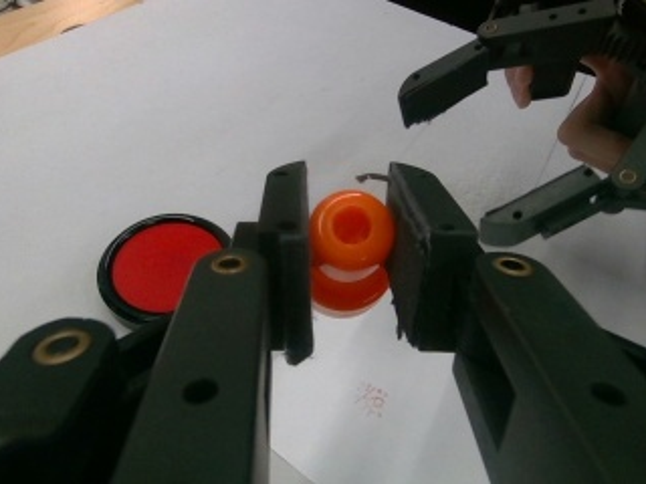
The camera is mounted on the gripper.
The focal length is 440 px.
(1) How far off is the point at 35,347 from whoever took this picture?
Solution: 60 mm
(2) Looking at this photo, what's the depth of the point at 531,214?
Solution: 149 mm
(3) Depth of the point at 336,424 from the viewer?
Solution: 194 mm
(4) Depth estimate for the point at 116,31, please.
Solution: 370 mm
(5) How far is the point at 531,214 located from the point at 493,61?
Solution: 77 mm
